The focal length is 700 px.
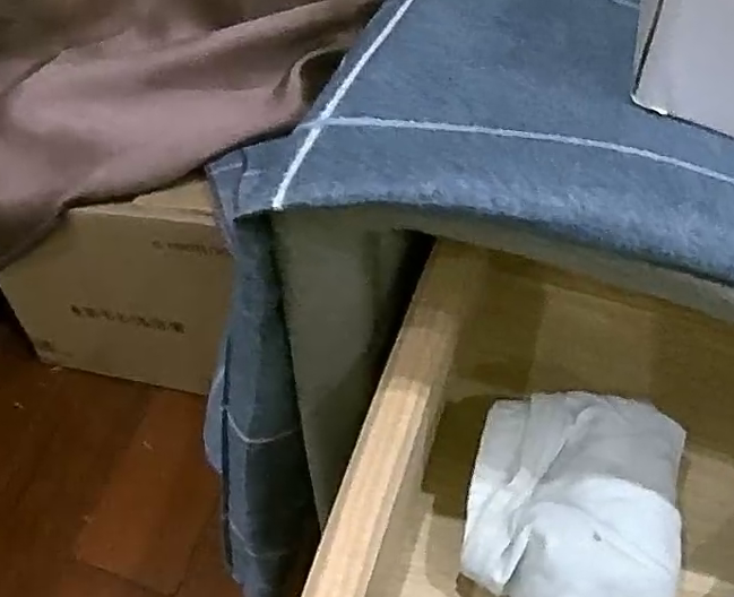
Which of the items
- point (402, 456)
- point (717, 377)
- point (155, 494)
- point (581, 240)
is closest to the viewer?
point (581, 240)

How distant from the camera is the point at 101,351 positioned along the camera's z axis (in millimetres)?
656

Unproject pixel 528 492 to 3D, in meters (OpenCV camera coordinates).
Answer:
(0.052, 0.062, 0.214)

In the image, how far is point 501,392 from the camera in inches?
11.11

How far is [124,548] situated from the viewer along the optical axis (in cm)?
56.7

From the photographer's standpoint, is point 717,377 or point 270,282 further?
point 717,377

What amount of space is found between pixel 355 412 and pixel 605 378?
11.7cm

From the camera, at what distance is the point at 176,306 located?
0.564 metres

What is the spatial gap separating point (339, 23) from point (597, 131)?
15.95 inches

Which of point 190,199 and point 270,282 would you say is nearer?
point 270,282

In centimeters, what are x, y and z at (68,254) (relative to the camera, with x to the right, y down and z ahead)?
(-24.5, -4.9, 54.5)

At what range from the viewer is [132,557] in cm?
56.1

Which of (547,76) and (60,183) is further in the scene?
(60,183)

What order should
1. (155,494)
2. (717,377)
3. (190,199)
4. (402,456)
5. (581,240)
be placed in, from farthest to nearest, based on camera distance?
(155,494) > (190,199) > (717,377) > (402,456) > (581,240)

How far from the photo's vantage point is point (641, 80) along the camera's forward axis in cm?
18.1

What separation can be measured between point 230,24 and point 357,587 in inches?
20.06

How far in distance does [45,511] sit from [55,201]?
294 millimetres

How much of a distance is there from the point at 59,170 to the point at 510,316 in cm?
38.4

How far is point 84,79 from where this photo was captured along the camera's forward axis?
1.803 ft

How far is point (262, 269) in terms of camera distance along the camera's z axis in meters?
0.182

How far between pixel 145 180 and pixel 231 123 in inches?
2.98

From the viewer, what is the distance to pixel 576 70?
197mm

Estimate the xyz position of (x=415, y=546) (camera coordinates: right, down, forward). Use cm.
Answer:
(1.7, 8.9, 23.8)
